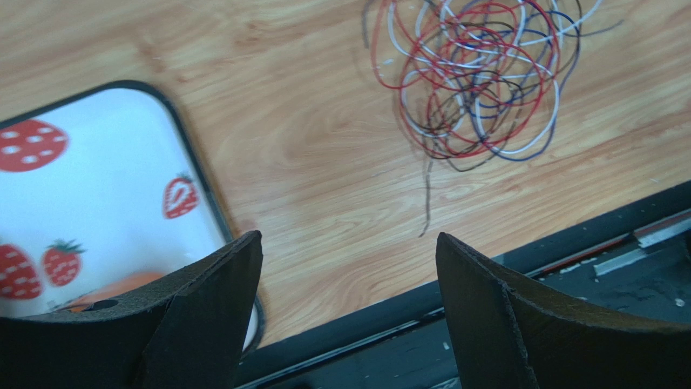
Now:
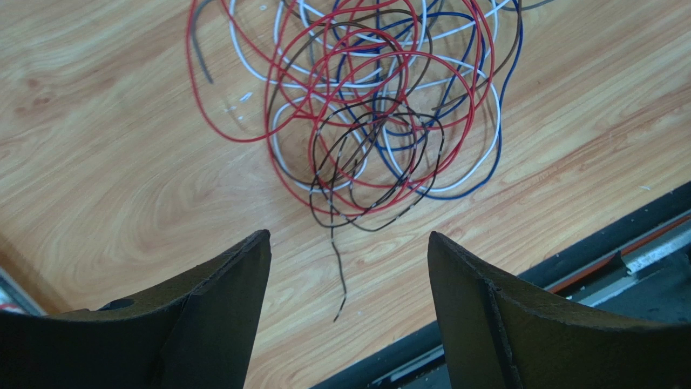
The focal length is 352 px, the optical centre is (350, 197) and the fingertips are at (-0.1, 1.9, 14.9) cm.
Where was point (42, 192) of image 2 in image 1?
[232, 100]
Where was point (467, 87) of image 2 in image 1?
[540, 77]
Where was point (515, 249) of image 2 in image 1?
[556, 210]
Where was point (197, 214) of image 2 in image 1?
[334, 137]
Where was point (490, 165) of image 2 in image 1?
[545, 141]
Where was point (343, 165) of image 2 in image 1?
[446, 119]
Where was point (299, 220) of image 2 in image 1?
[405, 156]
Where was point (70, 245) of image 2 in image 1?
[237, 144]
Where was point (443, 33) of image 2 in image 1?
[527, 42]
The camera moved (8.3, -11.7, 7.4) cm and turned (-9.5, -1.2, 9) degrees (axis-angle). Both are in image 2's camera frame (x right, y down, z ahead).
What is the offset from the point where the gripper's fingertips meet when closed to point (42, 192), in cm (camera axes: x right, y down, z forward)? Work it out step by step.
Match in image 1: (232, 100)
Lens distortion: small
With the camera's turn undone = (232, 100) rotated by (9.5, 1.2, -9) degrees = (215, 56)
Parallax in x = 215 - 42 = 173 px
Pixels from centre = 215 - 350 = -135 px
Depth = (focal length · move right - pixels from centre · move ahead) / parallax = (352 · 8.3 - (-135) · 7.4) / 173 = (2921.6 - (-999)) / 173 = 3920.6 / 173 = 22.7 cm
Right of the camera ≈ -20.2 cm
Down from the camera ≈ -0.4 cm
Offset = (right, down, depth) - fingertips = (-20.2, -0.4, 22.7) - (-0.1, 1.9, 14.9) = (-20.1, -2.3, 7.8) cm
Would the fingertips close on that exact spot? no
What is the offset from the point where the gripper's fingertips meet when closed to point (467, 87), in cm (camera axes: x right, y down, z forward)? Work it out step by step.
Match in image 1: (540, 77)
Lens distortion: small
With the camera's turn undone = (540, 77) rotated by (9.5, 1.2, -9) degrees = (538, -27)
Parallax in y = -27 - 87 = -114 px
Pixels from centre = -27 - 197 = -224 px
Depth = (focal length · move down - pixels from centre · move ahead) / parallax = (352 · (-11.7) - (-224) · 7.4) / (-114) = (-4118.4 - (-1657.6)) / (-114) = -2460.8 / (-114) = 21.6 cm
Right of the camera = (x - centre x) · depth / focal length = (467 - 350) · 21.6 / 352 = 7.2 cm
Down from the camera = (y - centre y) · depth / focal length = (87 - 197) · 21.6 / 352 = -6.8 cm
Offset = (right, down, depth) - fingertips = (7.2, -6.8, 21.6) - (-0.1, 1.9, 14.9) = (7.3, -8.7, 6.7) cm
Would the fingertips close on that exact spot? no
